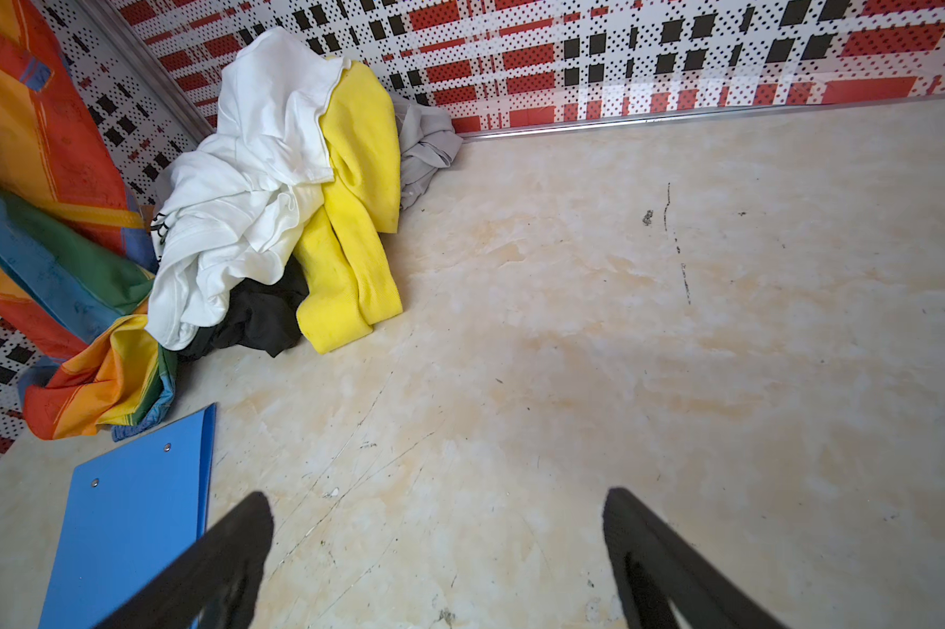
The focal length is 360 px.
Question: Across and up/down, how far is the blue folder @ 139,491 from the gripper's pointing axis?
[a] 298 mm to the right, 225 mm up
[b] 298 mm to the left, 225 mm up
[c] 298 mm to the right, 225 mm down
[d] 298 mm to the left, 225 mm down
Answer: d

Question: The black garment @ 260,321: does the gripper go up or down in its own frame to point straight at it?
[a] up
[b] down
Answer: b

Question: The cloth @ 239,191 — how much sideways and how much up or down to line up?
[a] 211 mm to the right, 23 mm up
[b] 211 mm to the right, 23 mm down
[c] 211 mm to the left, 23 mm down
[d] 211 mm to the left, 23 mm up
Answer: d

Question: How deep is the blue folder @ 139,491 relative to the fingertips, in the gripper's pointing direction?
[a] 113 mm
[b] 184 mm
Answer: b

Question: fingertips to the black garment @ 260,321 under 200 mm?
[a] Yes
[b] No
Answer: b

